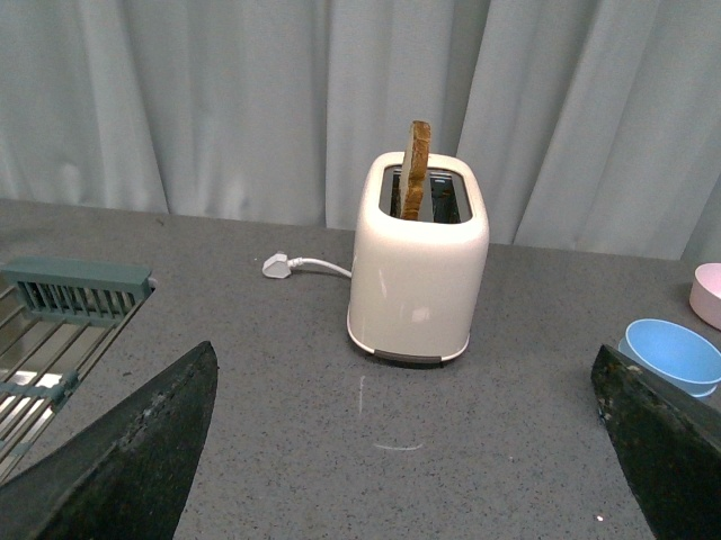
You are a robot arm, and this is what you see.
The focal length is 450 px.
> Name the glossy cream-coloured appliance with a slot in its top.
a toaster
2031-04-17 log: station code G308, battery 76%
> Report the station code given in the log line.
G308
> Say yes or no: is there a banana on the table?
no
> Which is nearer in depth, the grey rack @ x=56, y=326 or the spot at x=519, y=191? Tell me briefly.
The grey rack @ x=56, y=326 sits closer.
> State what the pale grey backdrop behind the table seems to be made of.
fabric
